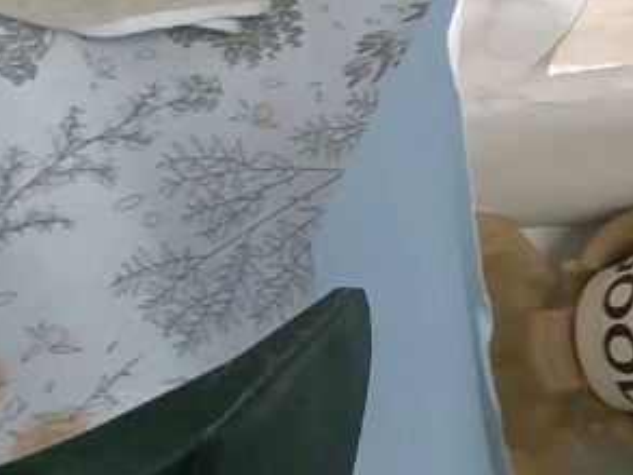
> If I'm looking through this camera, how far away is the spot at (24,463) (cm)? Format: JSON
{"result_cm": 9.0}
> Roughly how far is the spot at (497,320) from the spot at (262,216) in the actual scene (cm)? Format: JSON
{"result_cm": 10.6}
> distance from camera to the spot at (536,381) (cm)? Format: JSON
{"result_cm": 38.0}
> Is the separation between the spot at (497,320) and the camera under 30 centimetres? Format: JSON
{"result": false}
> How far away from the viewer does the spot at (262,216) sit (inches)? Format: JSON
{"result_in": 15.8}
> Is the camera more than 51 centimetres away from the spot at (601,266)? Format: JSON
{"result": false}
